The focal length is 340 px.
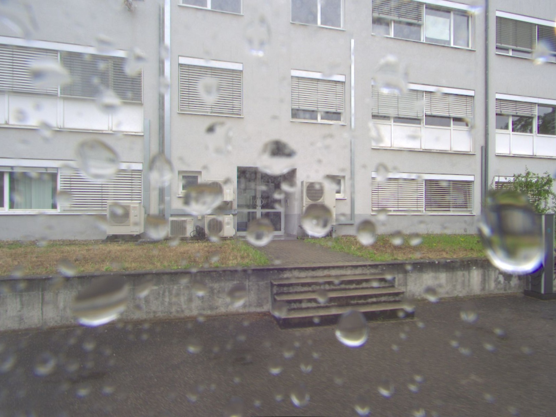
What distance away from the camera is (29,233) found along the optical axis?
30.6ft

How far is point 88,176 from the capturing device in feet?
31.9

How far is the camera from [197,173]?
10.5 meters

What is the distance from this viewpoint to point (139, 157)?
9.99 metres

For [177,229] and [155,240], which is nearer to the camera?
[155,240]

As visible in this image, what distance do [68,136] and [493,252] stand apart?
434 inches

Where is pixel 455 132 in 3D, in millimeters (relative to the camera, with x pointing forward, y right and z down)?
(12587, 6656, -2717)

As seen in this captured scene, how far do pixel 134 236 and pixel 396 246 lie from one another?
22.5ft

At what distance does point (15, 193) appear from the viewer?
11.7 m

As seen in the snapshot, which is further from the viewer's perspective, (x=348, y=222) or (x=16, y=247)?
(x=348, y=222)

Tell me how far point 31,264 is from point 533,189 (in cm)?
1313

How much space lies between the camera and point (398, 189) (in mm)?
11919

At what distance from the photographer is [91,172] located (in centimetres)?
973

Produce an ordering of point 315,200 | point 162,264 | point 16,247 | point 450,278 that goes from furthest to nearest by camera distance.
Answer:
point 315,200 → point 16,247 → point 450,278 → point 162,264

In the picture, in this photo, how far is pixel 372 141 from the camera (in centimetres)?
1176

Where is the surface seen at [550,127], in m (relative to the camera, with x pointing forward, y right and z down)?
(15.44, 12.62, -3.64)

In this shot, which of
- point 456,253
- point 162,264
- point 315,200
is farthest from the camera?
point 315,200

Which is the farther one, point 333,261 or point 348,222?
point 348,222

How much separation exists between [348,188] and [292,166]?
2.06 m

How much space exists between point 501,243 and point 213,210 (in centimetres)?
771

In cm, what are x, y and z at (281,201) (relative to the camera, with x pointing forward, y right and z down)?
(1318, 15, -25)

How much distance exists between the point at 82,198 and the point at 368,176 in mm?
8748

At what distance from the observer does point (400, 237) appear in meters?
9.94
